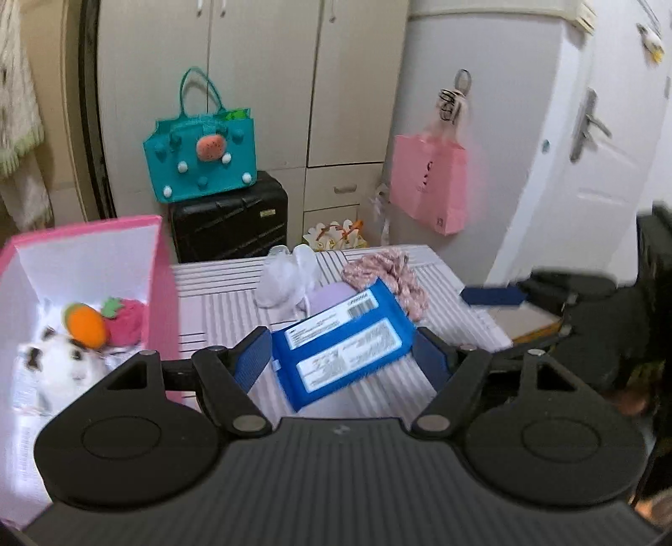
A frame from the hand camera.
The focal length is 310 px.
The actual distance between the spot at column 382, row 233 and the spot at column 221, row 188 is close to 66.1 centimeters.
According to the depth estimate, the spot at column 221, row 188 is 80.9 centimeters from the camera.
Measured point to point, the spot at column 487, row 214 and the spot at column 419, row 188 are 24.9 centimeters apart.
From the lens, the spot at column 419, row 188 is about 96.5 centimeters away.
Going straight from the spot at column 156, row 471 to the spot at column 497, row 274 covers 95.4 centimeters.
